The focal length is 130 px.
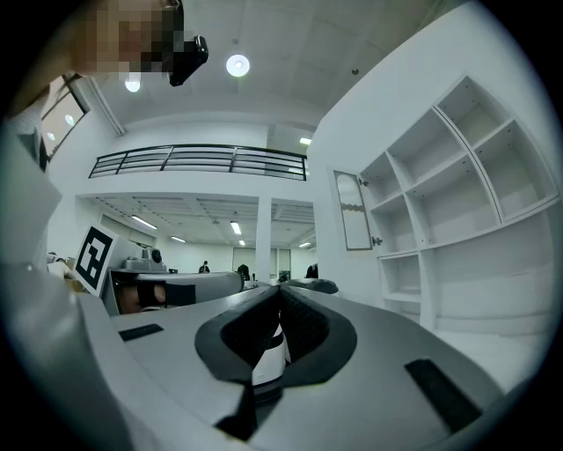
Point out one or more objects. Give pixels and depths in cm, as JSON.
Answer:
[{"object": "railed gallery", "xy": [198, 162], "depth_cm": 235.6}]

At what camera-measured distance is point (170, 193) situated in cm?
195.7

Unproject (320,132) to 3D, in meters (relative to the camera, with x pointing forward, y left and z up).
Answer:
(2.092, -0.700, 1.653)

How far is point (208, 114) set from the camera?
269.7 centimetres

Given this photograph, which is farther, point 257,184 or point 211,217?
point 211,217

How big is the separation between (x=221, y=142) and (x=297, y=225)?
9.955ft

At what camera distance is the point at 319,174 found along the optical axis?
2124 millimetres

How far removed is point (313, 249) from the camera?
5306 mm

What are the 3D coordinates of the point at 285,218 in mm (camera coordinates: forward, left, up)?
(3524, -91, 128)

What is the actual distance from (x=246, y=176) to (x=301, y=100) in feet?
9.796

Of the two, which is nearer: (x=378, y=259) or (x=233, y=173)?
(x=378, y=259)

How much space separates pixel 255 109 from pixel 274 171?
1959mm

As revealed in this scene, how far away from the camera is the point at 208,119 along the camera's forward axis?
284.2 cm

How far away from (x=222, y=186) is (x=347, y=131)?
6.731 ft

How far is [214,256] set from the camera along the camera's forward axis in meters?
5.269

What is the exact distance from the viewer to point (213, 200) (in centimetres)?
273.8

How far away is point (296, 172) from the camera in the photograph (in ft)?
9.043
